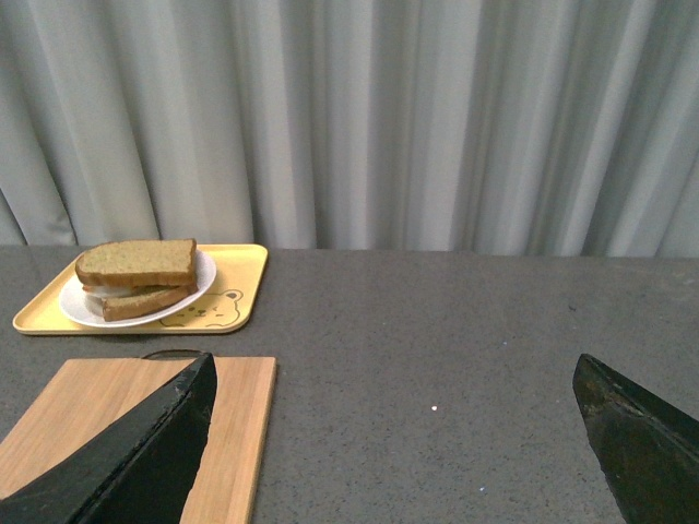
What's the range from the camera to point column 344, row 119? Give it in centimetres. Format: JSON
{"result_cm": 67.5}
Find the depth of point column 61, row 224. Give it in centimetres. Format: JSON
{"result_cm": 74.8}
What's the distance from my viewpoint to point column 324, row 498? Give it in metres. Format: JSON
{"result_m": 0.361}
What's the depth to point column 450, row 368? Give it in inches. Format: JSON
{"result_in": 19.5}
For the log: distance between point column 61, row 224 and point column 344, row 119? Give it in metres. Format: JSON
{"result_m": 0.521}
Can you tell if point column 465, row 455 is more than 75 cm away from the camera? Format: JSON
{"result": false}
